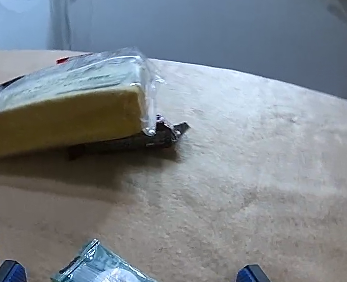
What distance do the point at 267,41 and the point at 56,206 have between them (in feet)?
2.427

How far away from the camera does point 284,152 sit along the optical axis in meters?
0.221

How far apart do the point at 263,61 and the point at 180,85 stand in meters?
0.524

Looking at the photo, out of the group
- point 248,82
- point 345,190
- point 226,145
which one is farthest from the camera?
point 248,82

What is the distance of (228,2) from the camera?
2.405 feet

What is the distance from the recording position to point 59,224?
0.134m

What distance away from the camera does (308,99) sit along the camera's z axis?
345 millimetres

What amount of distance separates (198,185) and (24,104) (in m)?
0.111

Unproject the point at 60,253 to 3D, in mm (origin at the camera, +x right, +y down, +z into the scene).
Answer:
(-48, 48, 119)

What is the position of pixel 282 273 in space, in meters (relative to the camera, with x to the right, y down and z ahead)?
(0.051, 0.057, 0.121)

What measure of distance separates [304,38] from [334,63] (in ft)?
0.344

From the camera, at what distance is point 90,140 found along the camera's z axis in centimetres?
16.5

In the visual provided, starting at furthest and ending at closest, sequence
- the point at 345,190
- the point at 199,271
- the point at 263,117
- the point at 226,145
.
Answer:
the point at 263,117, the point at 226,145, the point at 345,190, the point at 199,271

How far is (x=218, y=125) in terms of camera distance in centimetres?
24.9

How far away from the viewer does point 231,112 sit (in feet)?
0.912

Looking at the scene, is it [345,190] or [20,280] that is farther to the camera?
[345,190]

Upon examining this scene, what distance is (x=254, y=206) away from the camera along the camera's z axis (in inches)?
6.34

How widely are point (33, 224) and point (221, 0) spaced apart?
29.62 inches

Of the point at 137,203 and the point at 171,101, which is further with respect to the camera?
the point at 171,101

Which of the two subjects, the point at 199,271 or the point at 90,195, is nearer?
the point at 199,271

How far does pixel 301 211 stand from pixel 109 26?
80.4cm

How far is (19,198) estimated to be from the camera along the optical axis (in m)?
0.147

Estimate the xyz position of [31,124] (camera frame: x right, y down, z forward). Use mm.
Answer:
(-80, -11, 160)
